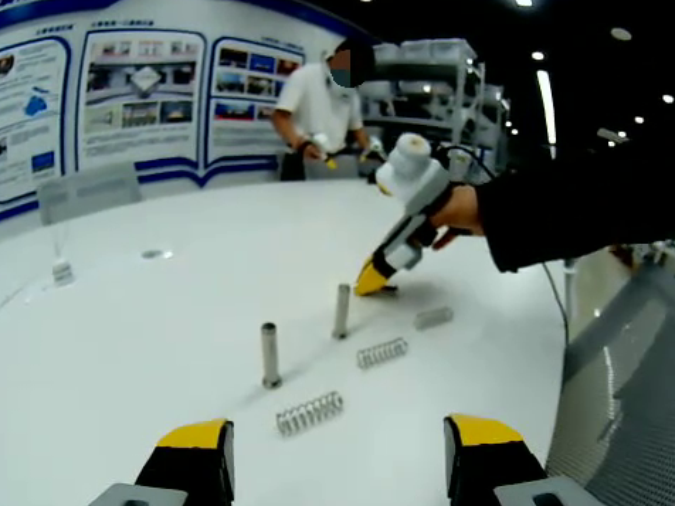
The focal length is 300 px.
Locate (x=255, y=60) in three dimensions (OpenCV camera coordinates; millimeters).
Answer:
(-676, -1663, 2119)

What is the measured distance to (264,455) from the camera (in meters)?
0.163

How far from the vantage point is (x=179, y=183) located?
6.664 ft

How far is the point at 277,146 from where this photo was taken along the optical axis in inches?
103.40

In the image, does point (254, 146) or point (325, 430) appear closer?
point (325, 430)

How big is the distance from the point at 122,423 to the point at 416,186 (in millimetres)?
349

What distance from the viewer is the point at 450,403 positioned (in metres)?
0.220

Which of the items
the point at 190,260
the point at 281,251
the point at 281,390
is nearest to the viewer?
the point at 281,390

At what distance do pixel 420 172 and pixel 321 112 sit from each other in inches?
54.76

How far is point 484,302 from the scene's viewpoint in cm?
40.1

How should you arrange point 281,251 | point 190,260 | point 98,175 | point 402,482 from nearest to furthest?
point 402,482
point 190,260
point 281,251
point 98,175

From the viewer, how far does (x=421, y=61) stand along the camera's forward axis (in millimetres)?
2160

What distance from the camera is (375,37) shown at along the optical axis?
3.043 m

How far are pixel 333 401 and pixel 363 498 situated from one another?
8.3cm

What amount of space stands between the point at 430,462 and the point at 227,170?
251.9cm

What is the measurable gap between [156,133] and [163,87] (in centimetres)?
35.7

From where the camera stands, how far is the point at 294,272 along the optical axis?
0.435m

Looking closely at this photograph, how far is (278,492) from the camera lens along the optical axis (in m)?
0.137

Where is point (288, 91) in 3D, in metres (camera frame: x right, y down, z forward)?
(-0.254, -0.867, 1.425)

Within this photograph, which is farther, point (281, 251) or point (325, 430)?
point (281, 251)

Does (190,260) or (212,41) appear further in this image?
(212,41)

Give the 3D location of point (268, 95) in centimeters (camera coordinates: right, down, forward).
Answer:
(-59.5, -140.5, 235.7)

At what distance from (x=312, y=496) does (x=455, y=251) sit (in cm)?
57.0
